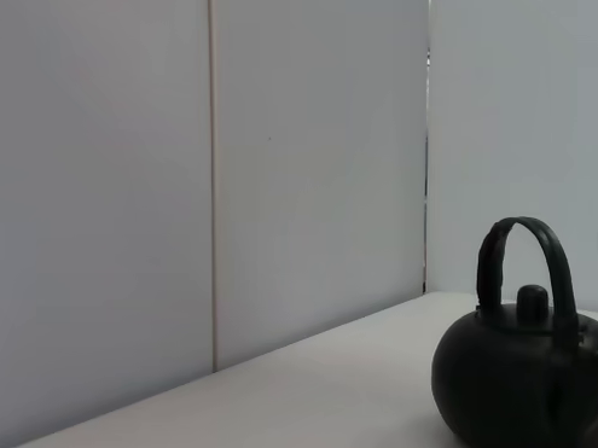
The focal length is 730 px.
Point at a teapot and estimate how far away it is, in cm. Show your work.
Position in the image: (534, 383)
Endpoints: (438, 407), (585, 316)
Span in the image = √((585 - 438)² + (407 - 316)²) = 173 px
True span ≈ 11.2 cm
Depth = focal length × true span / span in the image = 730 × 11.2 / 173 = 47.3 cm
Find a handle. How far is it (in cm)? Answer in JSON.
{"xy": [492, 251], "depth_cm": 47.9}
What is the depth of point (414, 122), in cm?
93.3
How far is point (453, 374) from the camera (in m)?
0.458
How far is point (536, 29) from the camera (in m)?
0.870
